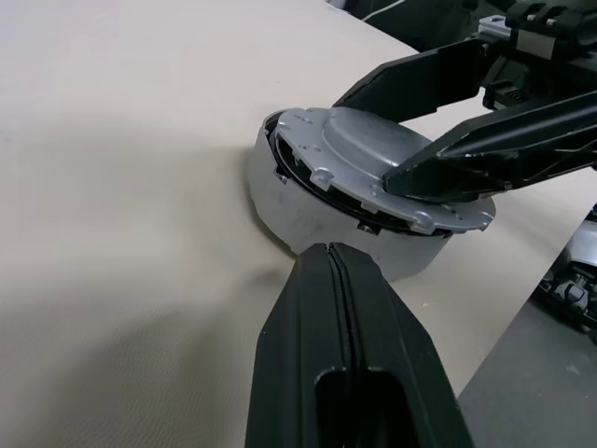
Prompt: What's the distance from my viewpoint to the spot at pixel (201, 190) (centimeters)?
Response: 15.6

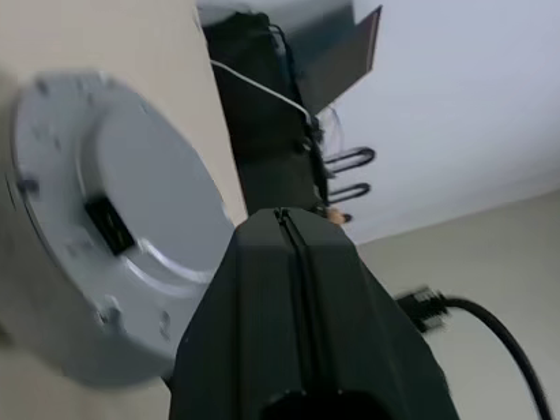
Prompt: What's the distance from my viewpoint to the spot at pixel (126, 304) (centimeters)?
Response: 12.4

